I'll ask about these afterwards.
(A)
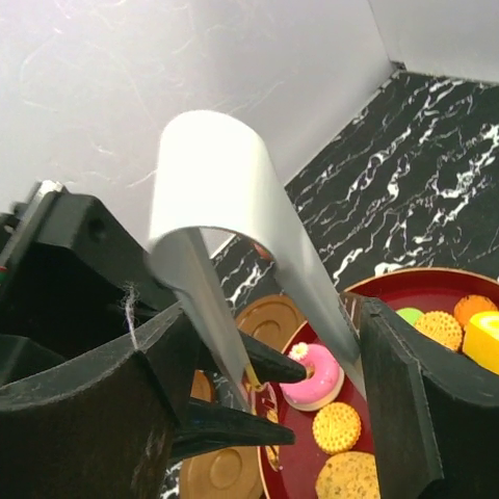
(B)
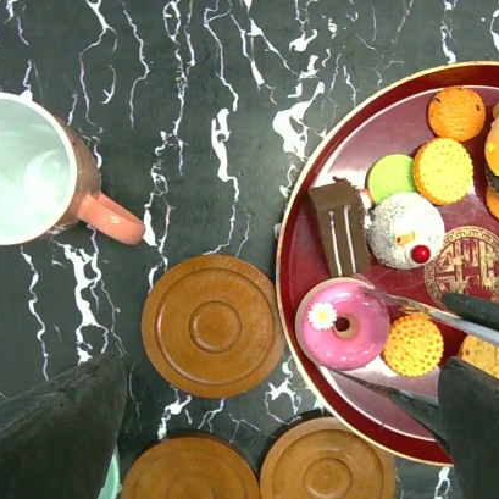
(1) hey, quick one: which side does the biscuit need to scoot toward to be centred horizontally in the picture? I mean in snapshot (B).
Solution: left
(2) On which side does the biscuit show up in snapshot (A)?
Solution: right
